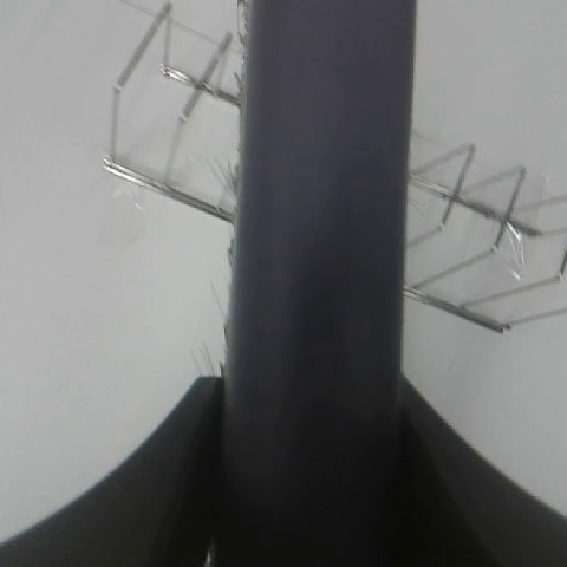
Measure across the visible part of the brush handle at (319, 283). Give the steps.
Physical size ≈ 2.9 cm
Edges: (232, 279), (402, 287)
Size in pixels = sqrt((402 - 232)^2 + (287 - 279)^2) = 170 px
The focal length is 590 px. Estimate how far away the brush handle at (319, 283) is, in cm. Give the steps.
Depth = focal length * physical size / size in pixels = 590 * 2.9 / 170 = 10.1 cm
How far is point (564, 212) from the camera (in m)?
0.46
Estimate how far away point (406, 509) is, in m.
0.09
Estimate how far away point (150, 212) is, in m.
0.38
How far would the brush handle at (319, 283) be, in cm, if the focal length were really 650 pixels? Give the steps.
Depth = focal length * physical size / size in pixels = 650 * 2.9 / 170 = 11.1 cm
